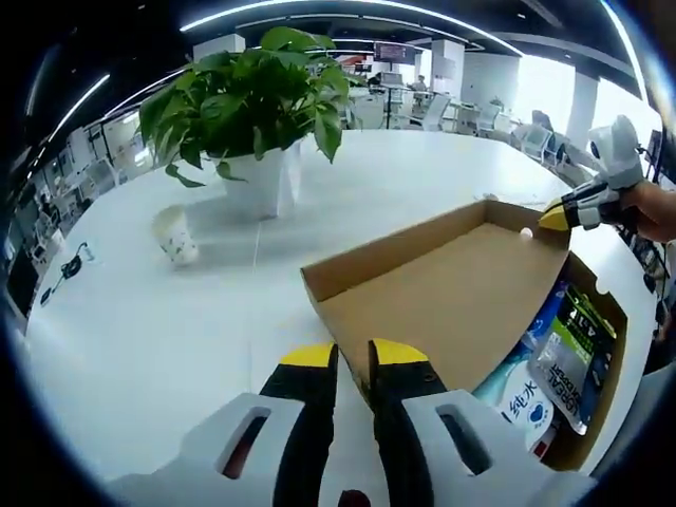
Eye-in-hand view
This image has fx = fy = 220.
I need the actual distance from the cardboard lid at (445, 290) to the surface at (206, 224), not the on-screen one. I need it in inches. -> 16.1 inches
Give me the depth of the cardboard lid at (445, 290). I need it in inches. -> 7.5 inches
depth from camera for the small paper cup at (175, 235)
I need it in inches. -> 9.9 inches
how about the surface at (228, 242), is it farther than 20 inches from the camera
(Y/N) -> N
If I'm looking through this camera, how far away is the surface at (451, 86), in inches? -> 163.1 inches
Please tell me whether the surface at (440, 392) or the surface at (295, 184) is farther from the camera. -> The surface at (295, 184)
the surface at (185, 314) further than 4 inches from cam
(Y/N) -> Y
